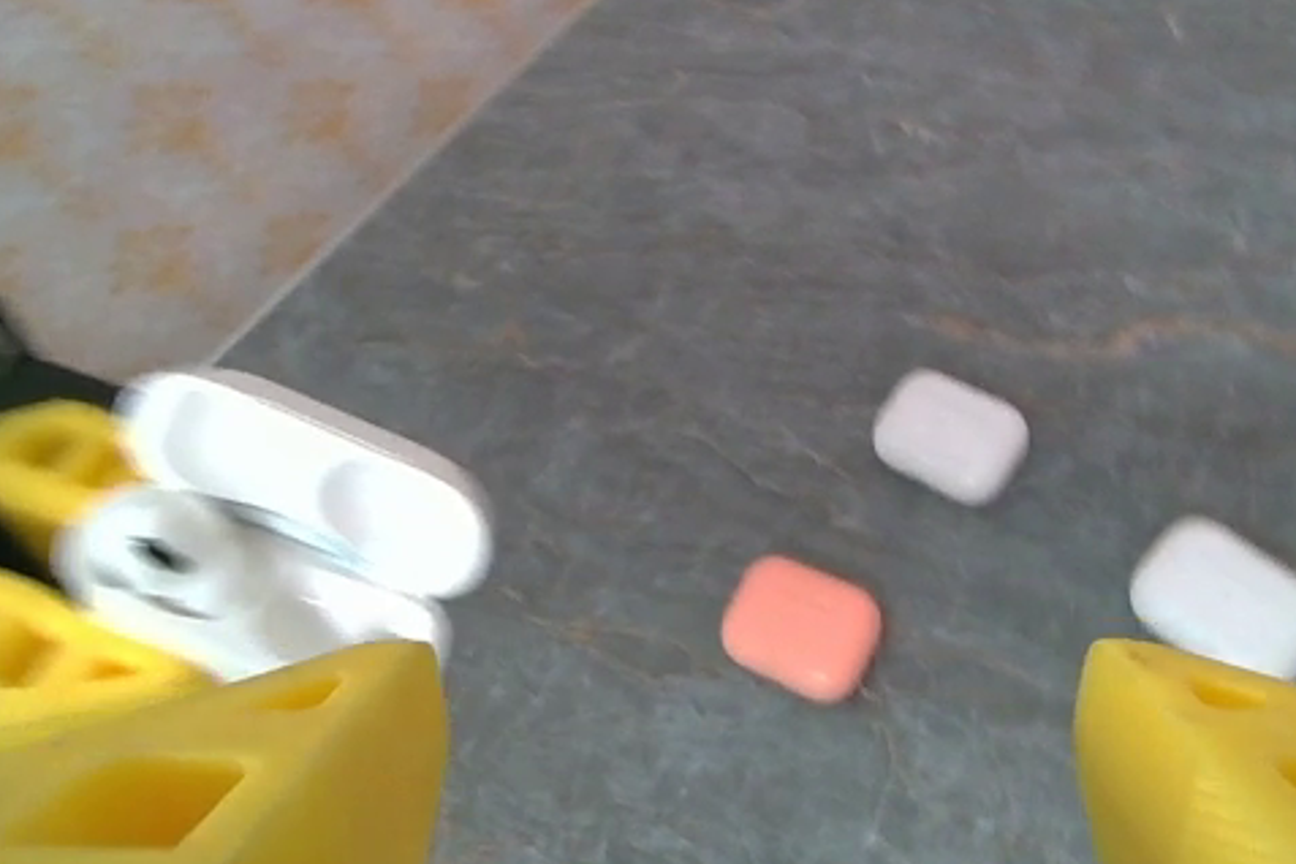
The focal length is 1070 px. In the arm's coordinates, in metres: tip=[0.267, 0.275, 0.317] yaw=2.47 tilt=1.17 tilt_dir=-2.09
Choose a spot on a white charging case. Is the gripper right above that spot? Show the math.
White charging case: at (289, 533)
Where the gripper would land: below the picture
Gap right in the picture ≈ -0.094 m
Gap up in the picture ≈ 0.046 m
Picture right, in the arm's axes = (cos(yaw), sin(yaw)) = (cos(2.47), sin(2.47)) = (-0.783, 0.622)
Picture up, in the arm's axes = (-sin(yaw), cos(yaw)) = (-0.622, -0.783)
Move = gap right × picture right + gap up × picture up = -0.094 × (-0.783, 0.622) + 0.046 × (-0.622, -0.783) = (0.045, -0.094) m
New position = tip + move = (0.267, 0.275) + (0.045, -0.094) = (0.312, 0.181) m
Length of the move = √(0.045² + (-0.094)²) = 0.104 m
Lined up (within 0.02 m)? 0.104 ≥ 0.02, so no
